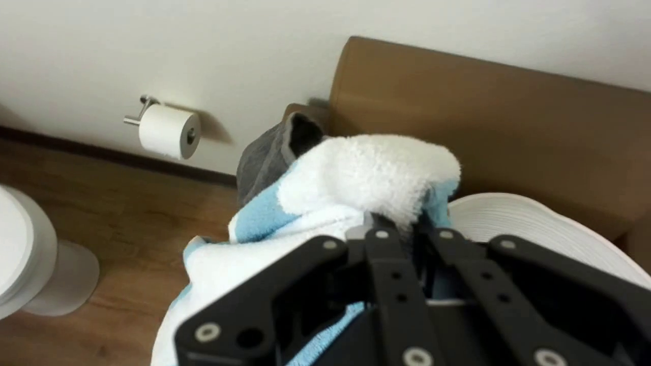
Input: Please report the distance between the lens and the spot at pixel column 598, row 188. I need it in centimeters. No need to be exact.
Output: 59
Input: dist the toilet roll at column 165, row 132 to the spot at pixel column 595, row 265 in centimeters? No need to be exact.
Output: 90
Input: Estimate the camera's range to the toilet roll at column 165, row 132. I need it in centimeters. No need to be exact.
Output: 90
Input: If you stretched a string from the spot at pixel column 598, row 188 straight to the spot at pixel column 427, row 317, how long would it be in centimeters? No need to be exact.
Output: 65
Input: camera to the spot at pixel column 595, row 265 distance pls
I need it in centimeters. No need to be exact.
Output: 55
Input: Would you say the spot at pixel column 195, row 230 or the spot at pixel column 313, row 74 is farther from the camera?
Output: spot at pixel column 195, row 230
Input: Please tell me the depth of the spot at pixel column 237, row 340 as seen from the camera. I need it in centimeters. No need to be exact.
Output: 8
